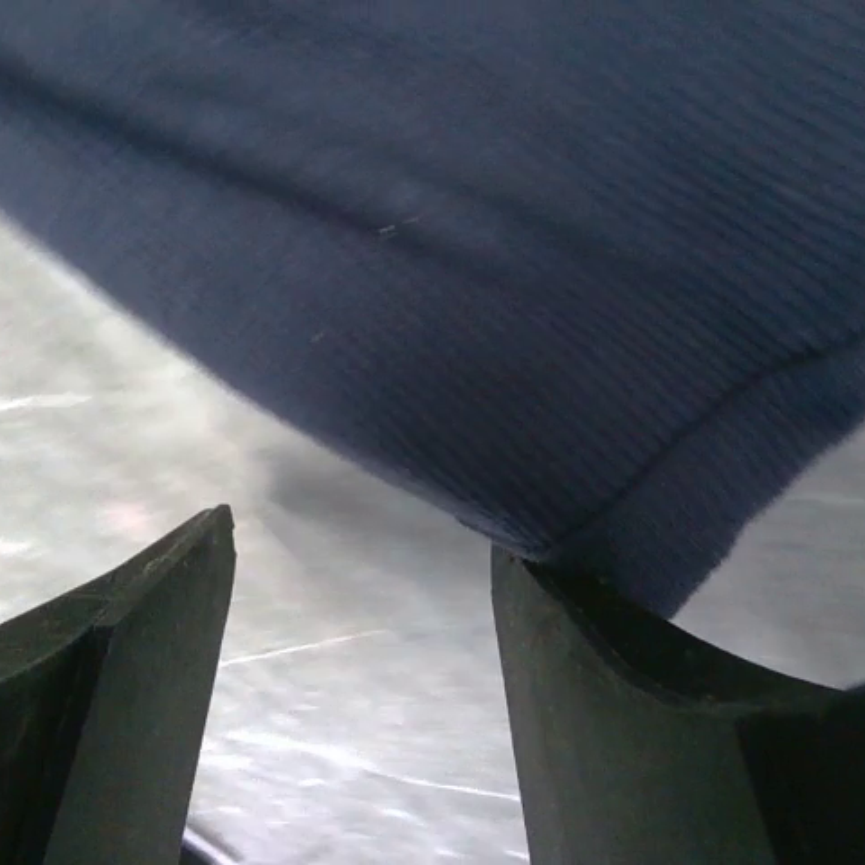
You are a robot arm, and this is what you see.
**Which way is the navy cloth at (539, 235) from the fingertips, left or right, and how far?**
right: 1.0 inches

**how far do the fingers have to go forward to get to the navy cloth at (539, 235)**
0.3 inches

